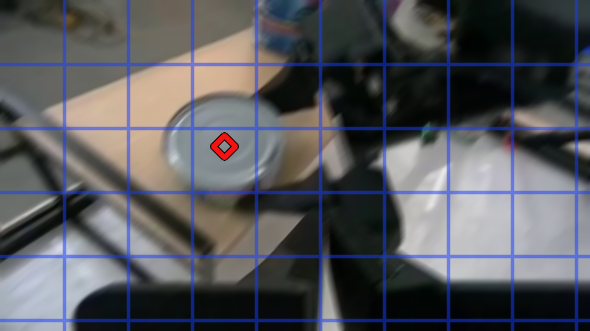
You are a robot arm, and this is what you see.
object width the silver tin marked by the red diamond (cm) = 8.3
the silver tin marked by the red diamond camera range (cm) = 20.3
